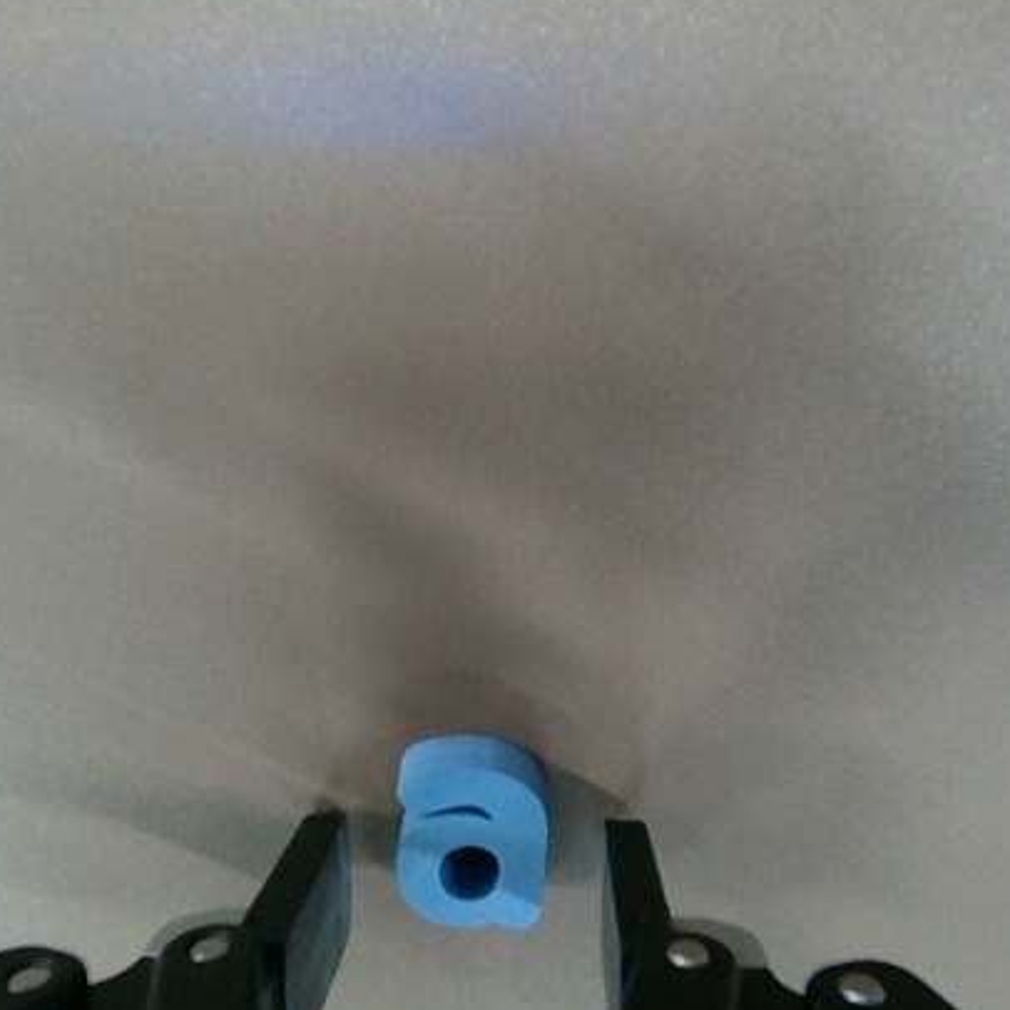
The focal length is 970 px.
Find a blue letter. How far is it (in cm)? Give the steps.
Location: (473, 832)
Edge pixels: (399, 832), (551, 832)
Size in pixels = 551 - 399 = 152 px
True size ≈ 2.3 cm
Depth = focal length × true size / size in pixels = 970 × 2.3 / 152 = 14.7 cm
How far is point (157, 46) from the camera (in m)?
0.108
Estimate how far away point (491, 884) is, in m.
0.156
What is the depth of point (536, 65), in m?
0.111
